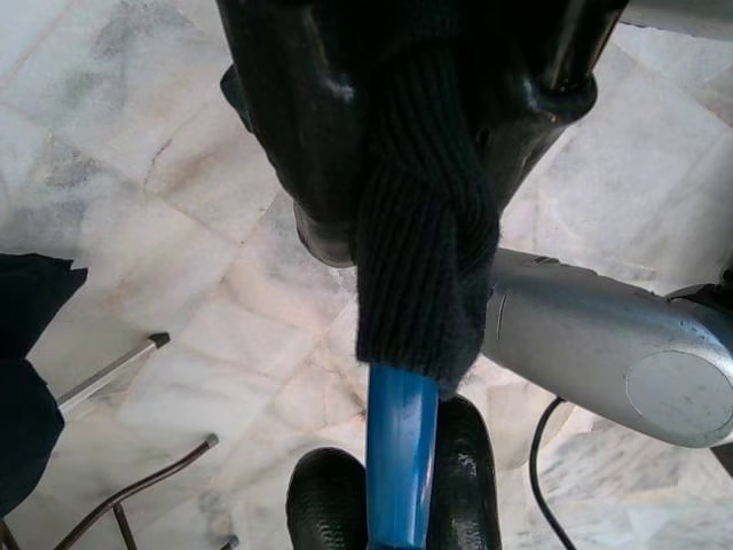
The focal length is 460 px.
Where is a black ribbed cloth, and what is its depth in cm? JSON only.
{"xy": [428, 214], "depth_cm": 5.6}
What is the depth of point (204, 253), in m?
0.90
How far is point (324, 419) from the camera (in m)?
1.18
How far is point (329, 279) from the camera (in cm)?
96.4
